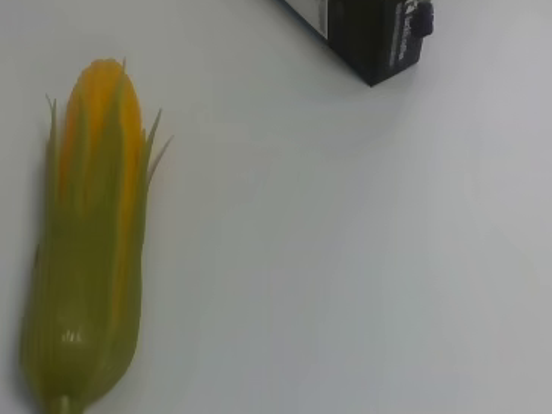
**From where this photo was taken, how far away is the corn cob located at (85, 247)?
1: 0.379 m
2: 0.193 m
3: 0.098 m
4: 0.744 m**
1: 0.379 m

**Could you tell me how far apart pixel (46, 402) and the corn cob located at (85, 247) really are?
1: 0.066 m
2: 0.135 m**
1: 0.066 m

**Let me check the distance from pixel (170, 222) to pixel (489, 229).
1: 0.154 m
2: 0.081 m**
1: 0.154 m

**Can you measure pixel (17, 319) to pixel (79, 297)?
1: 0.118 m
2: 0.059 m
3: 0.030 m**
2: 0.059 m

**how far away is pixel (46, 402) from the camera in this shot
1: 0.214 m
2: 0.350 m**
2: 0.350 m

